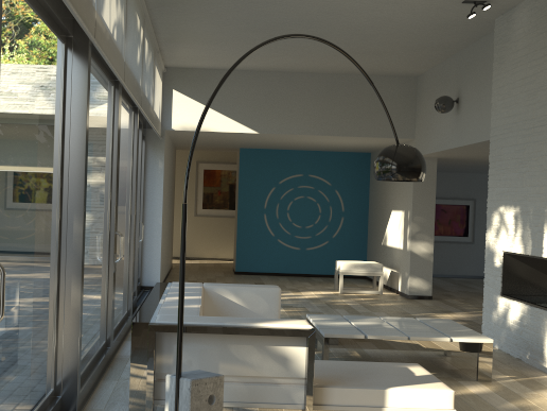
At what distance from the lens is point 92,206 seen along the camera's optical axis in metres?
5.92

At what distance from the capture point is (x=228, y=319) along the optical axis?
456cm

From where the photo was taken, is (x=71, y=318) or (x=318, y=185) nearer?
(x=71, y=318)

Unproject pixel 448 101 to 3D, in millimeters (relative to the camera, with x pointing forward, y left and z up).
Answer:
(10797, -1976, 1173)

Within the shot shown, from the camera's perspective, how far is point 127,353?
741 centimetres

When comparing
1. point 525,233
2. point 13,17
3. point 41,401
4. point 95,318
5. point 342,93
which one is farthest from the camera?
point 342,93

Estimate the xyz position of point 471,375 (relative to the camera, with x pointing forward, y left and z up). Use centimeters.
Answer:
(711, -147, -127)

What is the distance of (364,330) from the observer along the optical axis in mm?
7052

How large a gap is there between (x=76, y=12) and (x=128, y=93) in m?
3.18

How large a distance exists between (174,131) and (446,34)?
447cm

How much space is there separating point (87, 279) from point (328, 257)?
10.9 m

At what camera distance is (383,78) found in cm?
1303

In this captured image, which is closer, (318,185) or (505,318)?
(505,318)

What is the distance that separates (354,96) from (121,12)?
22.0ft

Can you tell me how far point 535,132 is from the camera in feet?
25.7

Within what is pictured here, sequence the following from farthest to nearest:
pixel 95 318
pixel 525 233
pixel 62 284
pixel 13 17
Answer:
pixel 525 233 → pixel 95 318 → pixel 62 284 → pixel 13 17

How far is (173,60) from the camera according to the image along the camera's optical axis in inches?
478

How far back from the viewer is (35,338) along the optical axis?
4.52m

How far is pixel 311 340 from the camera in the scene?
435 centimetres

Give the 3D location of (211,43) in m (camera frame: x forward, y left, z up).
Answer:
(10.79, 0.71, 1.86)

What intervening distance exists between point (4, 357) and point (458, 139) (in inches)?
308

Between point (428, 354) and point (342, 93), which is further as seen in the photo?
point (342, 93)

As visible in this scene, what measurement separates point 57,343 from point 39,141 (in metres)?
1.27
